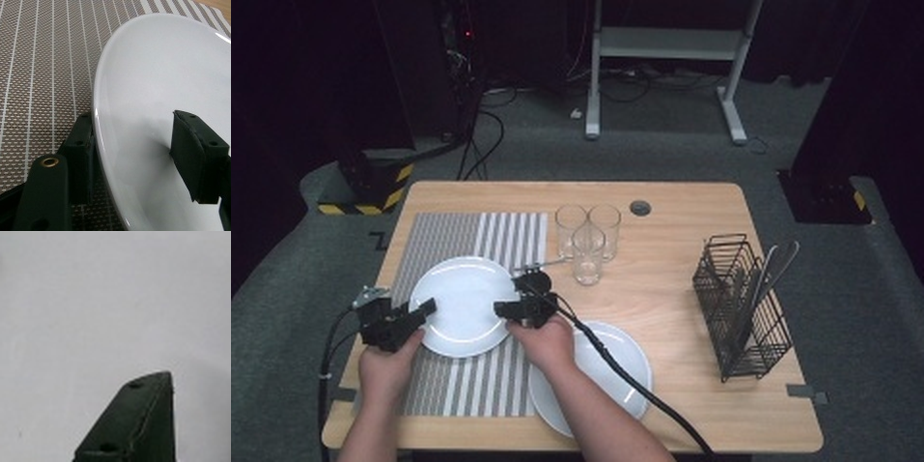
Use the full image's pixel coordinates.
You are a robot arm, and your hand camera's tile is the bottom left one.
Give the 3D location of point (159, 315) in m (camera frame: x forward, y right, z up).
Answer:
(0.144, 0.014, 0.009)

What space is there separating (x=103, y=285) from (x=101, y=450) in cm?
10.1

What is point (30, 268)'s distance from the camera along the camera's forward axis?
189 millimetres

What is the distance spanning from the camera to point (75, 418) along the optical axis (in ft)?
0.493

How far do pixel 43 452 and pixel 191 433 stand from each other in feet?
0.187

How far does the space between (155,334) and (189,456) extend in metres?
0.046

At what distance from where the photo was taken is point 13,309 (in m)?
0.187

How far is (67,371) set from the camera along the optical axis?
0.542ft

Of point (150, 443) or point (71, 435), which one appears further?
point (71, 435)

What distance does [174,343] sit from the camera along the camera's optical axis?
13.4 centimetres

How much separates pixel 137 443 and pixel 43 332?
4.24 inches

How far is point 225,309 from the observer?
0.395 feet

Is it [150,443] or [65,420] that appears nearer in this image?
[150,443]

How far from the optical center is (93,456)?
0.239ft

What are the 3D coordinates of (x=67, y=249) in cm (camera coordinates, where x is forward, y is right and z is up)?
(18.4, -1.6, 3.5)

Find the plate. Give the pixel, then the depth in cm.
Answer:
[146, 255], 15.8 cm

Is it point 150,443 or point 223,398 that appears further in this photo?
point 223,398

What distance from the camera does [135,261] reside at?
16.1 cm
